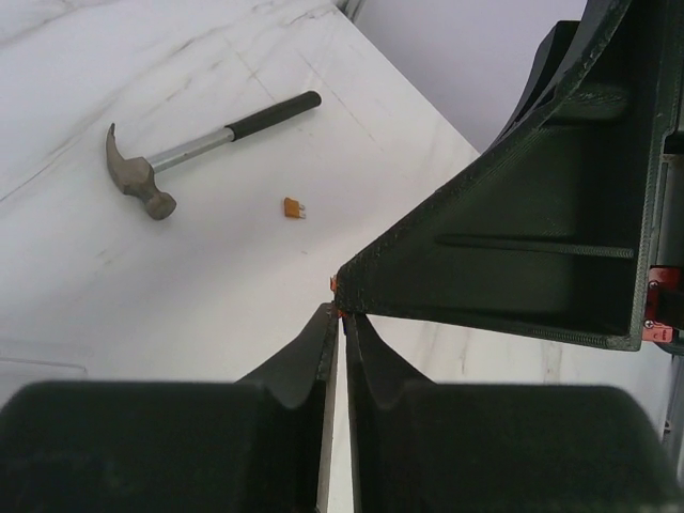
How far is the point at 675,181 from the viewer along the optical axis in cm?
10.2

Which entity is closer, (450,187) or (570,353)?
(450,187)

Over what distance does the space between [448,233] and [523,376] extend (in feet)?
0.99

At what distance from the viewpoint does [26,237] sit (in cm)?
24.9

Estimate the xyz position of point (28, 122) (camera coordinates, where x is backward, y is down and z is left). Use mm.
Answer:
(-292, -96, 221)

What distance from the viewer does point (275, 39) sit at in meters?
0.50

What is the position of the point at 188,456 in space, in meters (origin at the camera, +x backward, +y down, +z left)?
(-0.030, 0.014, 0.011)

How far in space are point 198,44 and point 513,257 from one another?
1.397 feet

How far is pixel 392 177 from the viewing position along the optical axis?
45.2 centimetres

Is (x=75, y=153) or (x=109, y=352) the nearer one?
(x=109, y=352)

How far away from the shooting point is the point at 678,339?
0.342 feet

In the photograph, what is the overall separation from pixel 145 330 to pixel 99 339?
24mm

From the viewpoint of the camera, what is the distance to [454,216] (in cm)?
11.8

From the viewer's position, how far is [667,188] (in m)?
0.10

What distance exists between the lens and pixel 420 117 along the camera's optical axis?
0.55 m

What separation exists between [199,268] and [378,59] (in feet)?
1.47

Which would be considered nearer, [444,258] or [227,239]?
[444,258]
